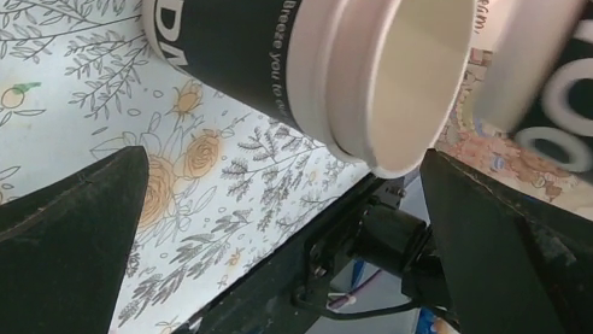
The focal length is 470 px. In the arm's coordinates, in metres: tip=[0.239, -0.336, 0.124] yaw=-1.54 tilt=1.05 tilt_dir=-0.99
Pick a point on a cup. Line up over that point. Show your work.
Cup: pixel (583, 83)
Going straight down, the gripper lands at: (87, 91)
Error right in the picture ~ 0.019 m
Error up in the picture ~ 0.035 m
Picture right, in the arm's axes = (cos(yaw), sin(yaw)) = (cos(-1.54), sin(-1.54)) = (0.031, -1.000)
Picture up, in the arm's axes = (-sin(yaw), cos(yaw)) = (1.000, 0.031)
Move = error right * picture right + error up * picture up = 0.019 * (0.031, -1.000) + 0.035 * (1.000, 0.031) = (0.036, -0.018) m
Goal = tip + move = (0.239, -0.336) + (0.036, -0.018) = (0.275, -0.354) m
Length of the move = sqrt(0.036**2 + (-0.018)**2) = 0.040 m
Lined up before moving (within 0.02 m)? 0.040 >= 0.02, so no
